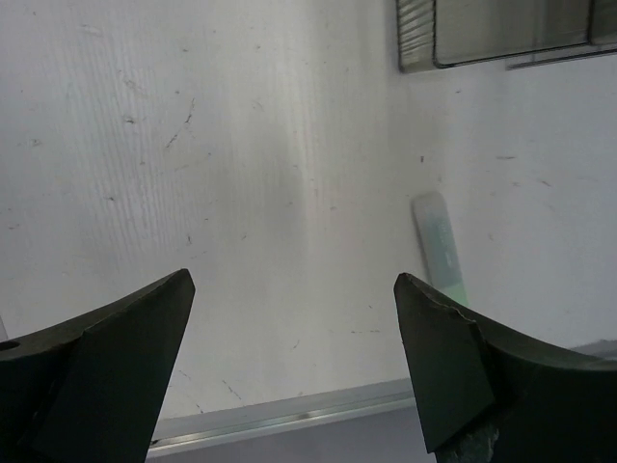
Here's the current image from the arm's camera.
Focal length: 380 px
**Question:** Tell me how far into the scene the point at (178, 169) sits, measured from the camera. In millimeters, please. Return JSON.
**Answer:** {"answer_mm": 244}

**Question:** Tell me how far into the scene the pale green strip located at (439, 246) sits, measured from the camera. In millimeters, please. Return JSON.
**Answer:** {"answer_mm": 293}

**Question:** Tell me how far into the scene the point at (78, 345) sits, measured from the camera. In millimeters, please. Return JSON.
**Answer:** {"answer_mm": 78}

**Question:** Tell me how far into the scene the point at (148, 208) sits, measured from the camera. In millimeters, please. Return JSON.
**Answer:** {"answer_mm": 248}

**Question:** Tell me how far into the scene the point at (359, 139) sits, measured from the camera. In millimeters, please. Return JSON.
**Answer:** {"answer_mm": 259}

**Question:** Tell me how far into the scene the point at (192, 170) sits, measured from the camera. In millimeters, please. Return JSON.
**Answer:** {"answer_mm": 246}

